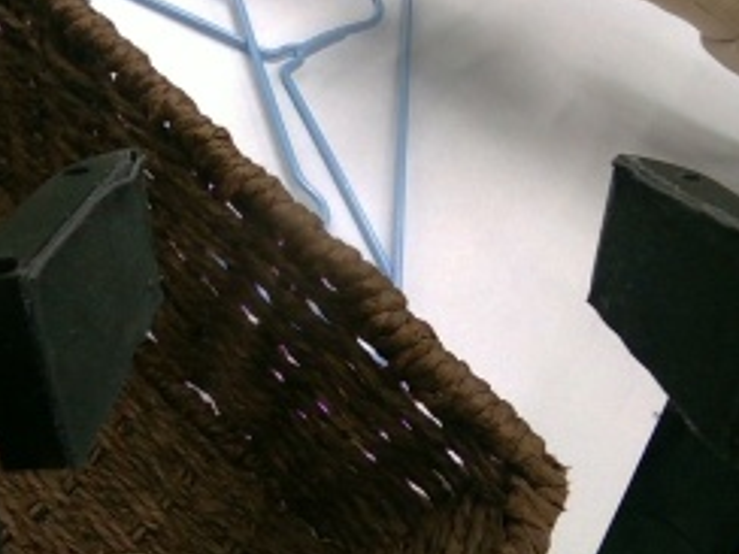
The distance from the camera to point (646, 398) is 0.303 metres.
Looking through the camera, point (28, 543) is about 0.185 metres away.
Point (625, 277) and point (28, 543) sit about 0.177 metres from each other.
